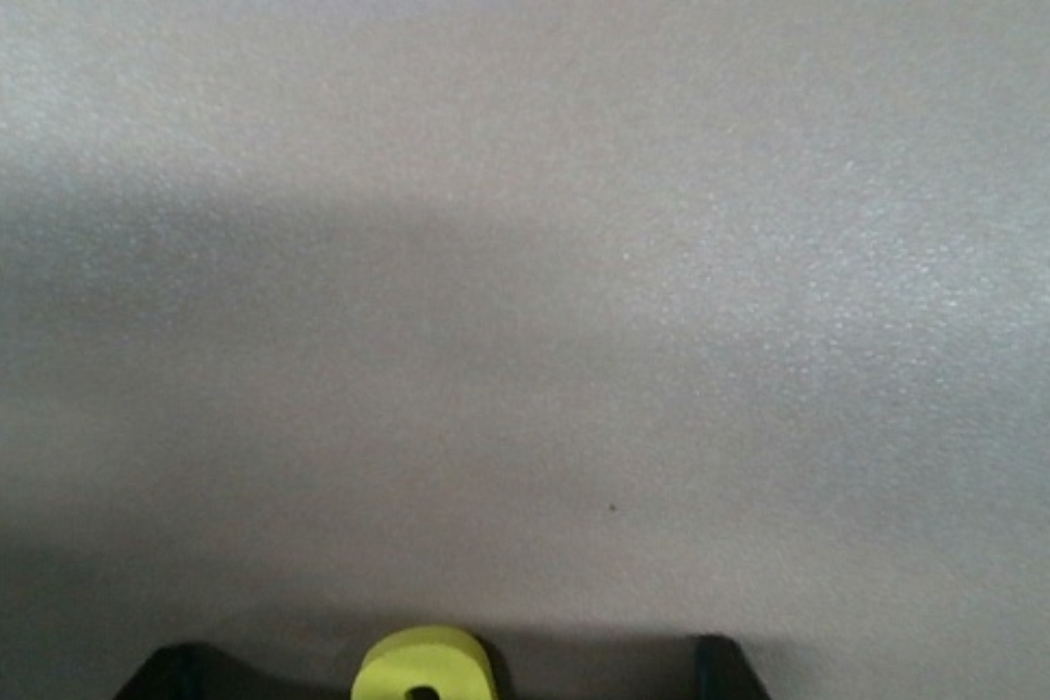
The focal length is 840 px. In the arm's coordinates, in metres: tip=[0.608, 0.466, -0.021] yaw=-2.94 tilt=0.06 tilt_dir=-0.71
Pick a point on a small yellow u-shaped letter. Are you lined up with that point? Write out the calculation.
Small yellow u-shaped letter: pixel (440, 659)
Spot straight below the gripper: (449, 655)
Offset right in the picture ≈ 0.001 m
Offset up in the picture ≈ 0.011 m
Picture right, in the arm's axes = (cos(yaw), sin(yaw)) = (cos(-2.94), sin(-2.94)) = (-0.980, -0.200)
Picture up, in the arm's axes = (-sin(yaw), cos(yaw)) = (0.200, -0.980)
Move = offset right * picture right + offset up * picture up = 0.001 * (-0.980, -0.200) + 0.011 * (0.200, -0.980) = (0.001, -0.011) m
Target = tip + move = (0.608, 0.466) + (0.001, -0.011) = (0.609, 0.455) m
Distance to move = sqrt(0.001^2 + (-0.011)^2) = 0.011 m
Lined up (within 0.02 m)? 0.011 < 0.02, so yes
